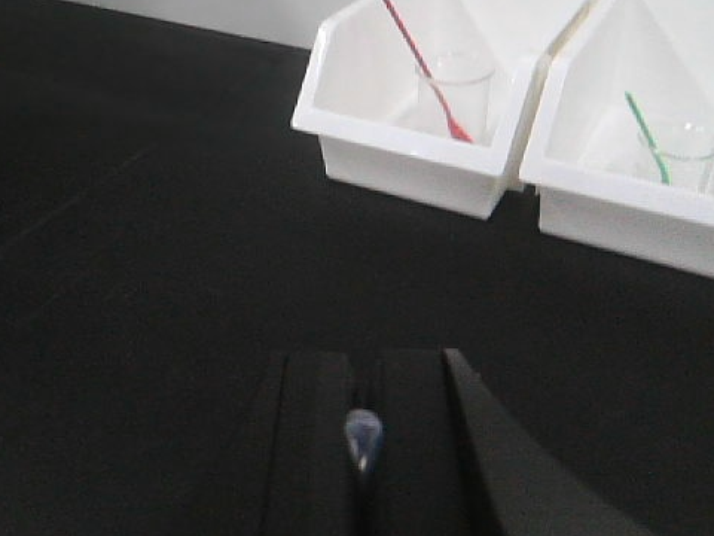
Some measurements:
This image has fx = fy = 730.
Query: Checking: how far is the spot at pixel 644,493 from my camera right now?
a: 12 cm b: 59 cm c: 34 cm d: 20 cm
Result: c
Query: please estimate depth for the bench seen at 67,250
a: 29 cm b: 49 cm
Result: b
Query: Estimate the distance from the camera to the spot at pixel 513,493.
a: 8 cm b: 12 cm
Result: a
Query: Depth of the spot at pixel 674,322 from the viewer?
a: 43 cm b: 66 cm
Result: a
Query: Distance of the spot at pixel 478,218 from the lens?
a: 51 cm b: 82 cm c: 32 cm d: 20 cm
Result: a
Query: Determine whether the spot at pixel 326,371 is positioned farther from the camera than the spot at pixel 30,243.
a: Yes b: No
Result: b
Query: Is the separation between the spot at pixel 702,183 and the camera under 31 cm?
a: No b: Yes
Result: a
